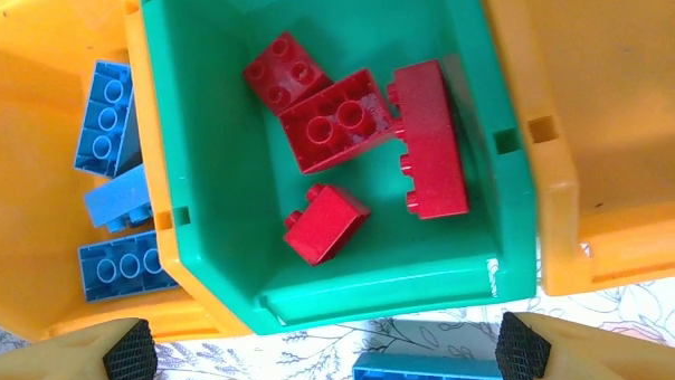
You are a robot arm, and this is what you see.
the green bin located at (200, 36) along-axis distance ahead of gripper - 13 cm
the green bin located at (200, 36) left/right from fingers - 5 cm to the left
required vertical fingertip shift to the green bin located at (200, 36), wrist frame - 4 cm up
